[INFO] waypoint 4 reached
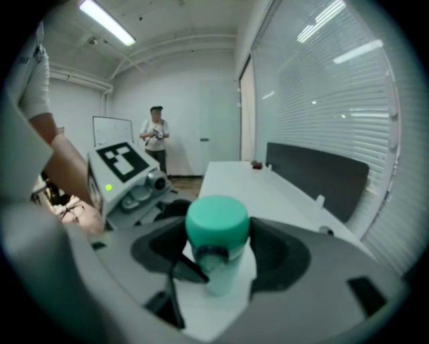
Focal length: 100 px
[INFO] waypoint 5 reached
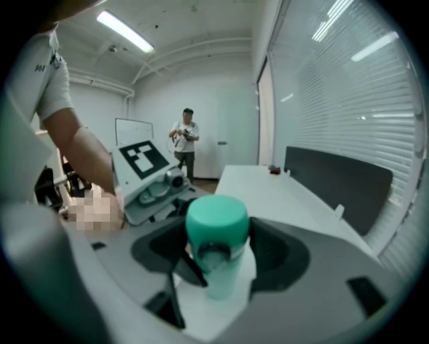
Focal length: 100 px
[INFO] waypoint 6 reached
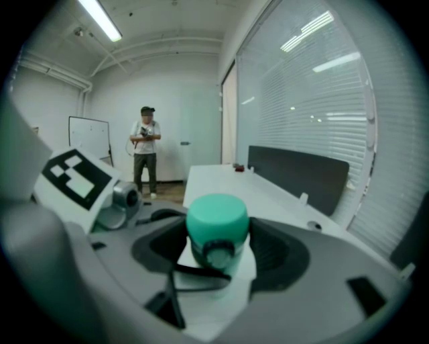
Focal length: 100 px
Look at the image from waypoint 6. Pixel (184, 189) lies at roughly 2.23 metres from the camera.
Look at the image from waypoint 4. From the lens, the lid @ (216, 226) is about 0.07 metres away.
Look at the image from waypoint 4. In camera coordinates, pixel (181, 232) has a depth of 0.08 metres.
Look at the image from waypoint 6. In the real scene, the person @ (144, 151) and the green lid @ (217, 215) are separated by 1.94 metres, point to point.
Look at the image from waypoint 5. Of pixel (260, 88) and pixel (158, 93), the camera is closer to pixel (260, 88).
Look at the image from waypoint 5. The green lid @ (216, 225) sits 0.07 metres from the camera.
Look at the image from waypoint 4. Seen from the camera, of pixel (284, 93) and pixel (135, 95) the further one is pixel (135, 95).
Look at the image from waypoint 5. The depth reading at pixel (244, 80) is 1.89 metres.
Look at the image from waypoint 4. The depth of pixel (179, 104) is 2.12 metres.
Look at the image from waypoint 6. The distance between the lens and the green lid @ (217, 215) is 0.07 metres.
